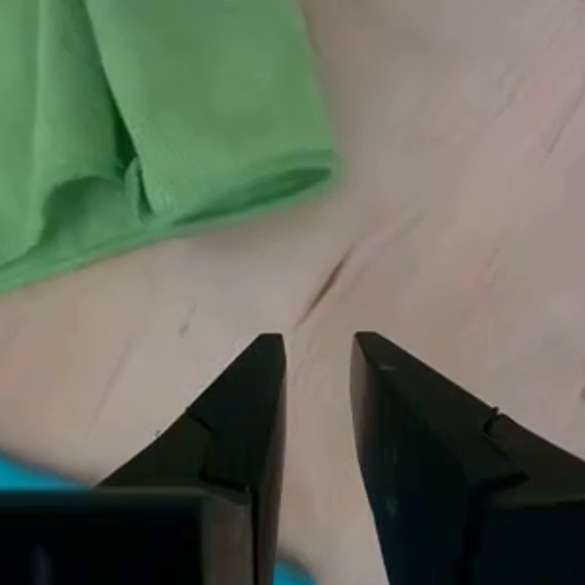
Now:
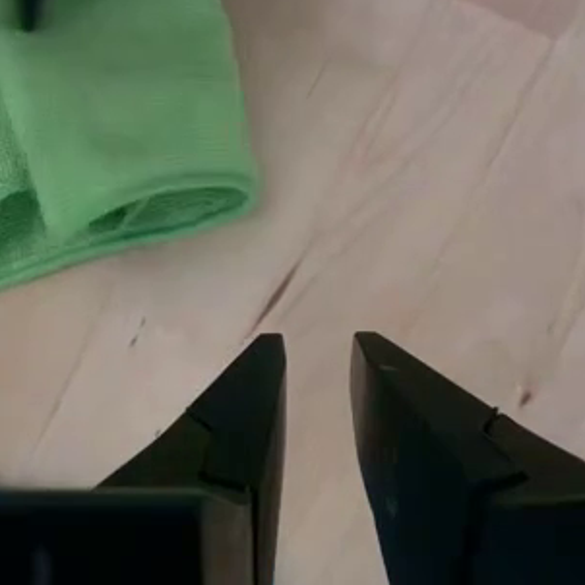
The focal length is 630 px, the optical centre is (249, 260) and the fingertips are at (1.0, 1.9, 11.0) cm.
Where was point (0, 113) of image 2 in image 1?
[56, 99]
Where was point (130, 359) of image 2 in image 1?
[181, 346]
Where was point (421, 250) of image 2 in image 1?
[479, 237]
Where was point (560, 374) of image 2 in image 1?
out of view
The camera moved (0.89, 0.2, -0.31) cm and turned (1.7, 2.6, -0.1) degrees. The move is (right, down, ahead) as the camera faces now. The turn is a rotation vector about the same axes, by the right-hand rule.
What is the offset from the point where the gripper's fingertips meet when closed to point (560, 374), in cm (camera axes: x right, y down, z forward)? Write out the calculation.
Same point in image 1: out of view, so can't triangulate
Depth ~ 20.8 cm
Right of the camera = (x - centre x) * depth / focal length = (560 - 249) * 20.8 / 630 = 10.3 cm
Down from the camera = (y - centre y) * depth / focal length = (374 - 260) * 20.8 / 630 = 3.8 cm
Offset = (right, down, depth) - fingertips = (10.3, 3.8, 20.8) - (1.0, 1.9, 11.0) = (9.3, 1.9, 9.8) cm
Would the fingertips close on that exact spot? no
